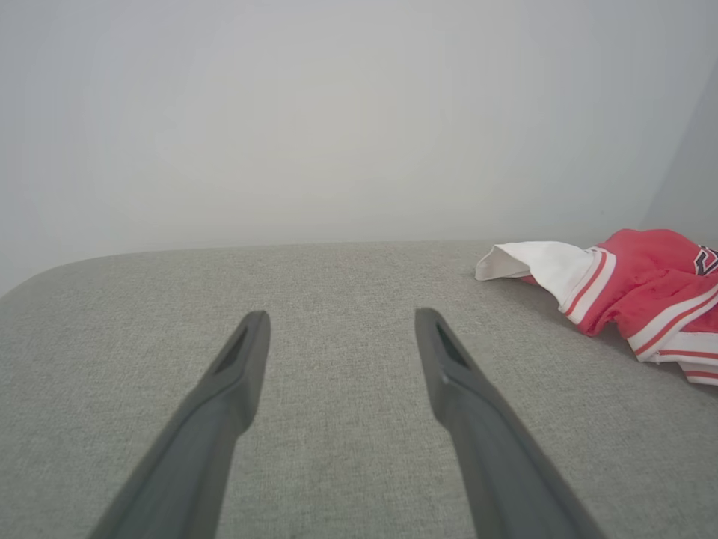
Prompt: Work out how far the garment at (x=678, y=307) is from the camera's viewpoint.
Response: approx. 0.255 m

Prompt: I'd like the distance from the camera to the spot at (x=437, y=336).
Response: approx. 0.093 m

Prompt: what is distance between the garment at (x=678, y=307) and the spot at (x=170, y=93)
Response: approx. 0.563 m

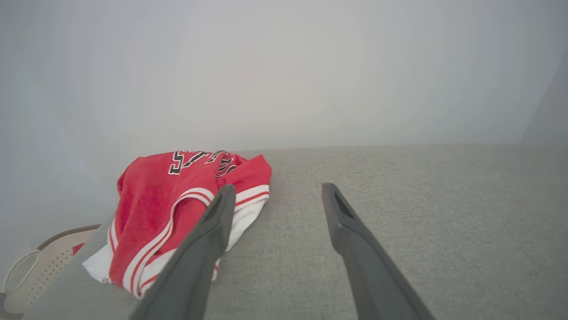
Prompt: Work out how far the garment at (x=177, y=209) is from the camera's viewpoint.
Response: approx. 0.218 m

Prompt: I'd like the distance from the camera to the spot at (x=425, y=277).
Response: approx. 0.194 m

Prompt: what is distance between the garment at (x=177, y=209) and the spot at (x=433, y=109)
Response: approx. 0.633 m

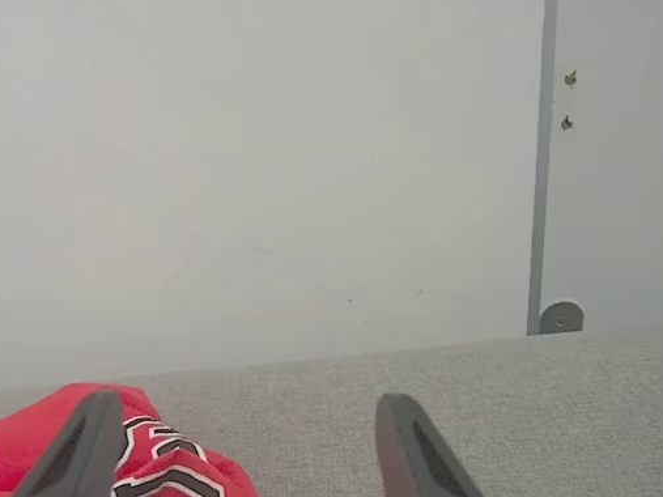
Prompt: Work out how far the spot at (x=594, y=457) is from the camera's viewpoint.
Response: approx. 0.309 m

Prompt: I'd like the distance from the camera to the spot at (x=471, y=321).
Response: approx. 0.632 m

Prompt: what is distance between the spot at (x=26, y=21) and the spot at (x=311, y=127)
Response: approx. 0.240 m

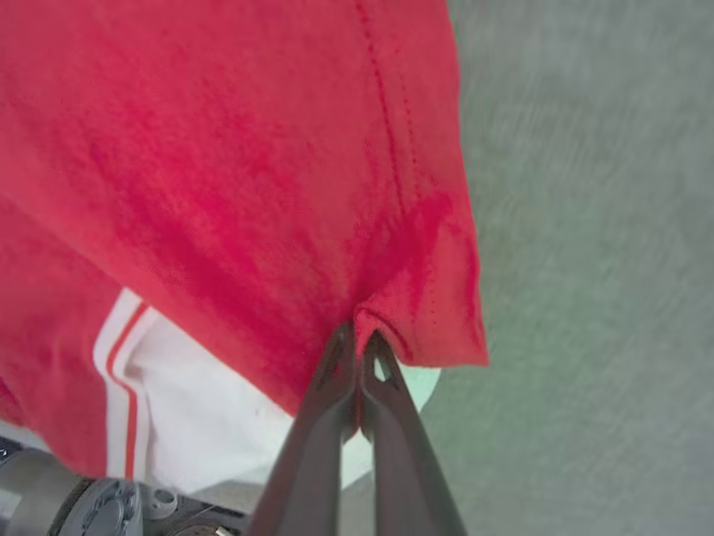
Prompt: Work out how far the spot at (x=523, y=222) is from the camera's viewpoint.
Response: approx. 0.097 m

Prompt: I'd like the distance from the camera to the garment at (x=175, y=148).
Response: approx. 0.091 m

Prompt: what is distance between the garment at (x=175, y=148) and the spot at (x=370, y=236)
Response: approx. 0.053 m

